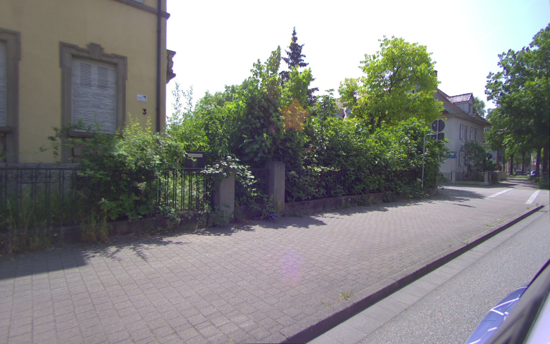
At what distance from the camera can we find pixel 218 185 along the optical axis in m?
6.75

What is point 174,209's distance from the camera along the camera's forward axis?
19.9 feet

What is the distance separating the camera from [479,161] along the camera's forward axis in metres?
33.3

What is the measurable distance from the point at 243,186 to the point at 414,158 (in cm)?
1111

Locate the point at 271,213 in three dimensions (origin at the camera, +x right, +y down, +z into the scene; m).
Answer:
(-0.01, 1.13, 7.55)

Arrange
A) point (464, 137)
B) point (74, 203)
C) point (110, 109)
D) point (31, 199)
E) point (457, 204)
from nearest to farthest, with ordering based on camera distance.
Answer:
1. point (31, 199)
2. point (74, 203)
3. point (110, 109)
4. point (457, 204)
5. point (464, 137)

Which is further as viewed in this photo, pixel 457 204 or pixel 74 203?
pixel 457 204

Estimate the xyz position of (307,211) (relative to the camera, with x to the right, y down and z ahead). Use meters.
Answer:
(1.09, 1.23, 8.51)

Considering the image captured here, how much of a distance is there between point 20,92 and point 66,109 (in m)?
0.99

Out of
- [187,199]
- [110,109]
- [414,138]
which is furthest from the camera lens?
[414,138]

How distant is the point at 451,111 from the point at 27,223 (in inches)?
1293

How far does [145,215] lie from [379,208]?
7399 millimetres

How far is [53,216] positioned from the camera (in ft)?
16.6

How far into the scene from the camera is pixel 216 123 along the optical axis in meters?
8.71

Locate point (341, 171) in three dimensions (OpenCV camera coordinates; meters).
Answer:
(2.58, 0.10, 10.44)

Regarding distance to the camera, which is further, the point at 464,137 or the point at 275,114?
the point at 464,137

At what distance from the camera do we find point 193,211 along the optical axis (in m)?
6.29

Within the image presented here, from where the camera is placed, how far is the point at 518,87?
2975 centimetres

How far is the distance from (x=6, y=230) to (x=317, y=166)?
7.56 meters

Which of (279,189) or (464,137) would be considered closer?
(279,189)

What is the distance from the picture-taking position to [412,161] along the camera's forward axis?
1407 cm

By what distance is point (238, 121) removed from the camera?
30.9ft

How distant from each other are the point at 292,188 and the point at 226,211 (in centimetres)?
246
